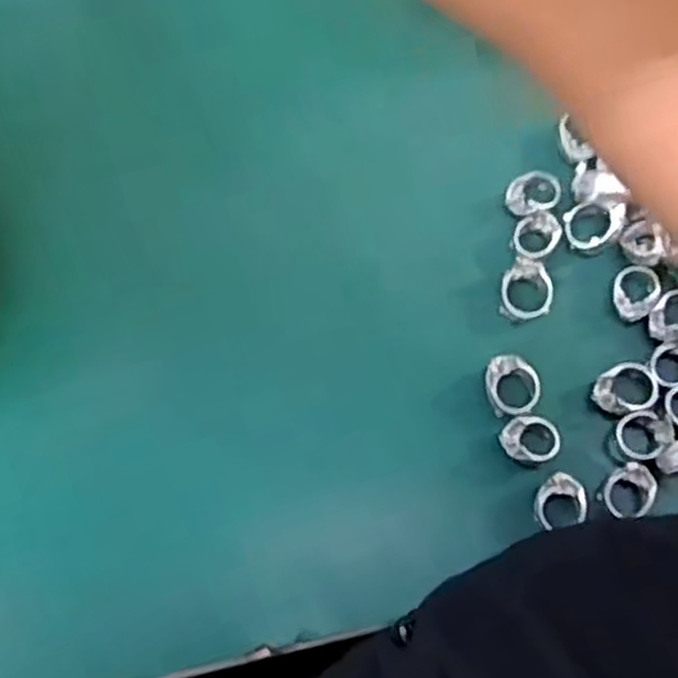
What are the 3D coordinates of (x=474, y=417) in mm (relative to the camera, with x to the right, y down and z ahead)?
(76, 45, 463)

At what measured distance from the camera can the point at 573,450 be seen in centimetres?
42.4

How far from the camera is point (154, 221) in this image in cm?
49.2

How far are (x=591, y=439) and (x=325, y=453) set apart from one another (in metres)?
0.15

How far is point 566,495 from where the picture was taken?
400 mm

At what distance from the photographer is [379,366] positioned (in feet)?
1.58

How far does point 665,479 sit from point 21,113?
16.33 inches

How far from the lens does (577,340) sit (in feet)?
1.41

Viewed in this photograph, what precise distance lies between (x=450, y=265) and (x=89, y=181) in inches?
8.42

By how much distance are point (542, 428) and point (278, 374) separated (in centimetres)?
16.0

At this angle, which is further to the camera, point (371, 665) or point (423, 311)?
point (423, 311)

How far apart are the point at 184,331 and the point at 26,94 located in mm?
172

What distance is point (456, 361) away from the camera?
465 millimetres

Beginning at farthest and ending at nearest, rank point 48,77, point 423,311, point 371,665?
point 48,77 → point 423,311 → point 371,665

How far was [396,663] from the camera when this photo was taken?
0.27 metres

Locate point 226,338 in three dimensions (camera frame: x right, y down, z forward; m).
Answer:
(-0.065, 0.001, 0.494)

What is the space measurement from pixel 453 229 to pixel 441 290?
0.03 metres

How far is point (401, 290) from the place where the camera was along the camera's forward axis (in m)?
0.47

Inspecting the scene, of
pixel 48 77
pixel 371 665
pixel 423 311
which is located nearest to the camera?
pixel 371 665

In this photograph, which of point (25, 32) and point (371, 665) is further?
point (25, 32)

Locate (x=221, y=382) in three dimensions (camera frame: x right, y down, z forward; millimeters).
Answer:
(-69, 26, 494)

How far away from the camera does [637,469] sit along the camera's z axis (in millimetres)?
399
